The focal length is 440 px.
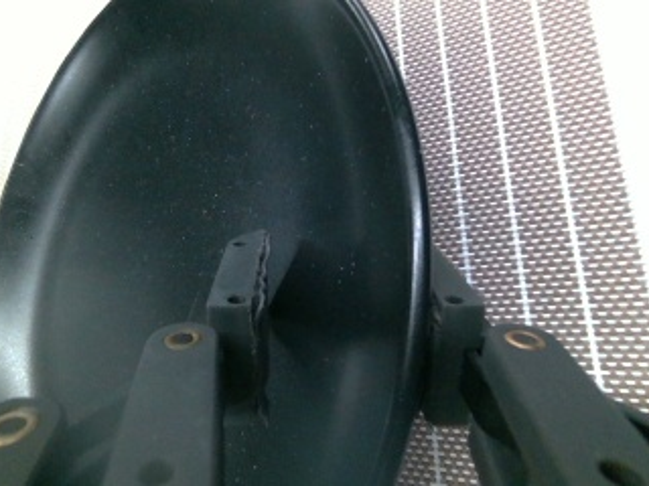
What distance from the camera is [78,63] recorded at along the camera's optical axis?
178 millimetres

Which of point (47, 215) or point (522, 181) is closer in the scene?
point (522, 181)

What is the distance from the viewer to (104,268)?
171mm

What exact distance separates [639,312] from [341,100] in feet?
0.273

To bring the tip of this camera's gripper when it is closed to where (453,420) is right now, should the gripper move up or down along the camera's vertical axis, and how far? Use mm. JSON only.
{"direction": "down", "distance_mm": 25}

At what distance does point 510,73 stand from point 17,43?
0.282 meters

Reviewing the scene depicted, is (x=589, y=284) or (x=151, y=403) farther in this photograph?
(x=589, y=284)

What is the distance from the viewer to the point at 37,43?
243 mm

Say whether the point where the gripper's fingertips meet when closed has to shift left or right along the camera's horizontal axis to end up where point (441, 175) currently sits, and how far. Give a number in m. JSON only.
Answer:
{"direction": "right", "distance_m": 0.034}

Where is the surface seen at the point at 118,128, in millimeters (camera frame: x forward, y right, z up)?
(178, -87, 48)

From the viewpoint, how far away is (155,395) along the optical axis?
58mm

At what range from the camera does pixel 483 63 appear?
13.1 centimetres

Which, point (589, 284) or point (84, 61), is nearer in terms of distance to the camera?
point (589, 284)

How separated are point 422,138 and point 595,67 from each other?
0.045 meters

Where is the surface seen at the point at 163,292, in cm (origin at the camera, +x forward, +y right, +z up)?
(15.5, -5.8, -1.8)

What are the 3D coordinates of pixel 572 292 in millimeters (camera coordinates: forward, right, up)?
(112, 60, -12)

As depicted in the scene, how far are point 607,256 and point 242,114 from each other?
4.27 inches

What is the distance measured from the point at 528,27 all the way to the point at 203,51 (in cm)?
10.5

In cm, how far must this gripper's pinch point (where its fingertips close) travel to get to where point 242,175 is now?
4.5

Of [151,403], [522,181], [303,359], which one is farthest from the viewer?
[522,181]

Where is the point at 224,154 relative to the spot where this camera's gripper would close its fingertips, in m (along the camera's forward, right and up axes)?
(0.034, -0.033, 0.036)

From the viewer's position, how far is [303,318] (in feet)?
0.323

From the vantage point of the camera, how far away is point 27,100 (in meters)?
0.236

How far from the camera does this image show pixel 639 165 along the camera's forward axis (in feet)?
0.364

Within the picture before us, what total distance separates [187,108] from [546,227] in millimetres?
125

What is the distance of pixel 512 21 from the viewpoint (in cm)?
13.0

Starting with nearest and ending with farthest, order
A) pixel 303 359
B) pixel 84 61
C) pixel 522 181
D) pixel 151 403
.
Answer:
pixel 151 403 → pixel 303 359 → pixel 522 181 → pixel 84 61
